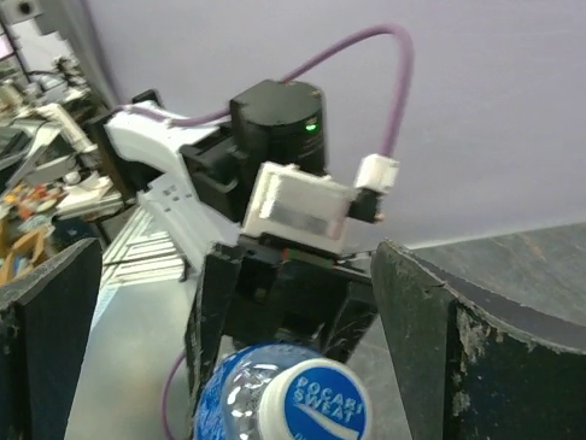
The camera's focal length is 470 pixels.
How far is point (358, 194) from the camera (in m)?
0.24
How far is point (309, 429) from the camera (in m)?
0.13
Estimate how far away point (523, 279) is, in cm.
65.7
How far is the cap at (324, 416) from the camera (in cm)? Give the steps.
Actual size ≈ 3.3 cm
Edges: (258, 419), (369, 414)
Size in the image = √((369 − 258)² + (419 − 414)²) = 111 px
Distance = focal length × actual size ÷ size in the image = 470 × 3.3 ÷ 111 = 14.0 cm
